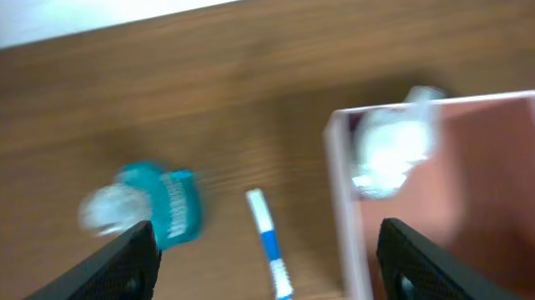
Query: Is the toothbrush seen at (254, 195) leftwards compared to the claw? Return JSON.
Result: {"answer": true}
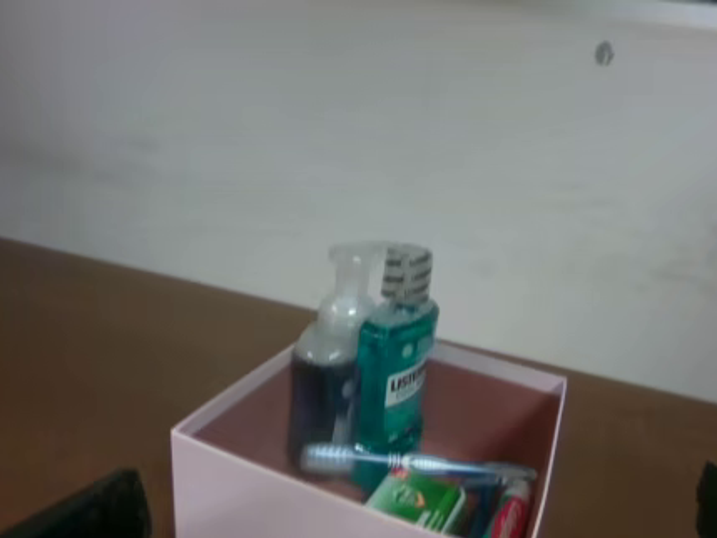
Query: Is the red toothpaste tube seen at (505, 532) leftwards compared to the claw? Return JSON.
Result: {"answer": false}
